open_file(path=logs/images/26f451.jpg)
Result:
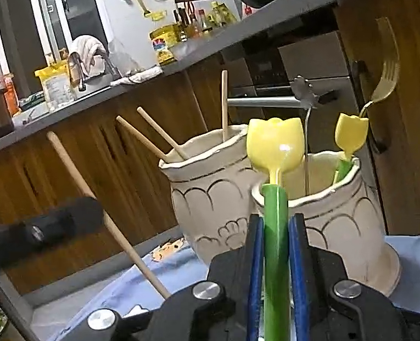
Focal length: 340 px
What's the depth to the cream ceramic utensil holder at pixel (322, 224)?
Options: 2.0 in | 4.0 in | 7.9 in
7.9 in
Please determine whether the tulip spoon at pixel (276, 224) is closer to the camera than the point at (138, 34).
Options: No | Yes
Yes
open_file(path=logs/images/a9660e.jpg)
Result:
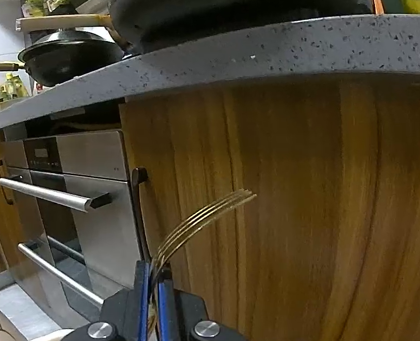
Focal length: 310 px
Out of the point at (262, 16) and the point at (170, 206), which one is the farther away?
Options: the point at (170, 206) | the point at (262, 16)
the point at (170, 206)
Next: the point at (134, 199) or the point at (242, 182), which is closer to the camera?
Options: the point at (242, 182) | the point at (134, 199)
the point at (242, 182)
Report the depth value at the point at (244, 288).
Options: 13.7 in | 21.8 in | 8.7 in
13.7 in
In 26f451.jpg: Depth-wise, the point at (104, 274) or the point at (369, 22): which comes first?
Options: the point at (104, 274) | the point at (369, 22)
the point at (369, 22)
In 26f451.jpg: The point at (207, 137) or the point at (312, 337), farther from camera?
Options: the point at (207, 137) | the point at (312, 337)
the point at (207, 137)
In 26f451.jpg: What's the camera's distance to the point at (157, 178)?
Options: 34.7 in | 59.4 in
59.4 in
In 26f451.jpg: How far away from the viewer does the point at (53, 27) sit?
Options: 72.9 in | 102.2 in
72.9 in
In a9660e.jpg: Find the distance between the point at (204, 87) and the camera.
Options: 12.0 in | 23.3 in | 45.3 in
12.0 in
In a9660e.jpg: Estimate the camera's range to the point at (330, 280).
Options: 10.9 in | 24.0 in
10.9 in
